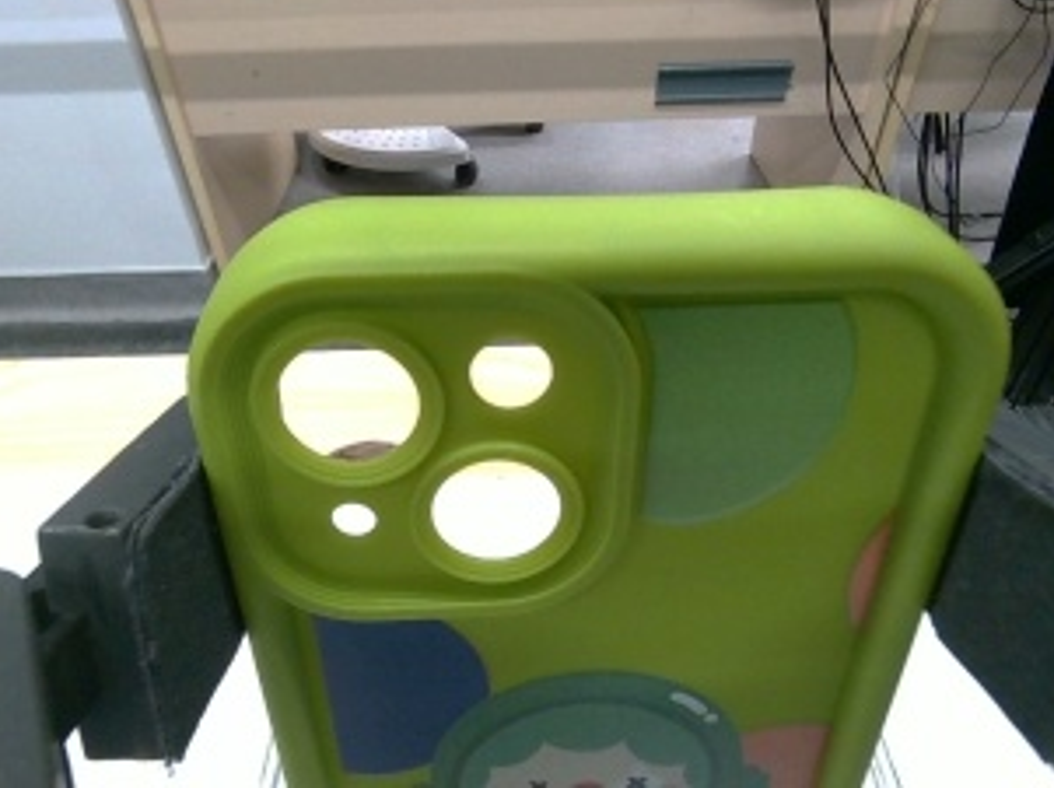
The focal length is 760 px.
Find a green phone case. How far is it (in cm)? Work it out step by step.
Pixel: (593, 527)
Opposite edges: (211, 488), (964, 488)
Size in pixels = 964 − 211 = 753 px
Real size ≈ 7.5 cm
Distance from the camera = focal length × real size / size in pixels = 760 × 7.5 / 753 = 7.6 cm
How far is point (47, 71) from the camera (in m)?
1.188
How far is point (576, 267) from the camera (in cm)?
6.6
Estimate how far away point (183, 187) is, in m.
1.327
